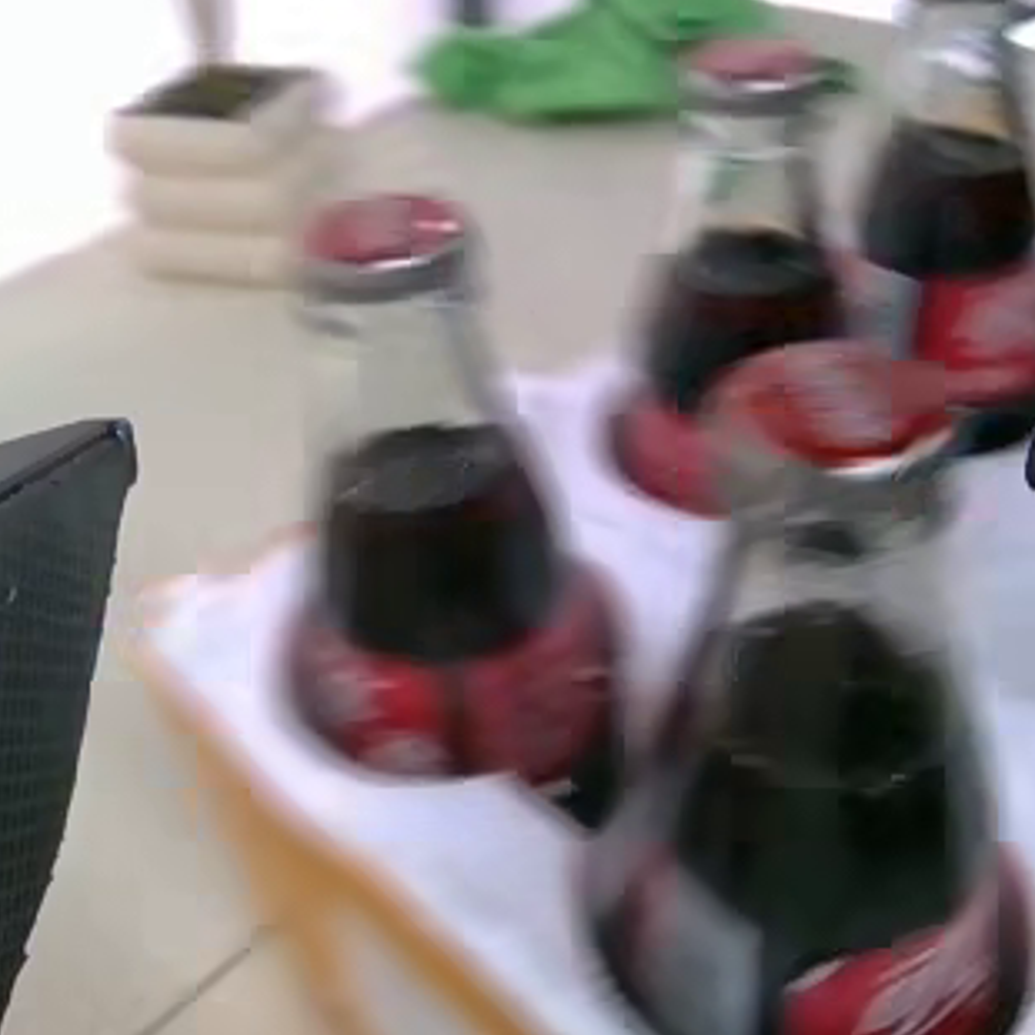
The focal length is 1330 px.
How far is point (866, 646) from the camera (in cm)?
16.3
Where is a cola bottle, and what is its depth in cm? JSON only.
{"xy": [452, 652], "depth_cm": 22.4}
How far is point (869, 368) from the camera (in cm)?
17.1
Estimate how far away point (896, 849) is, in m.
0.17
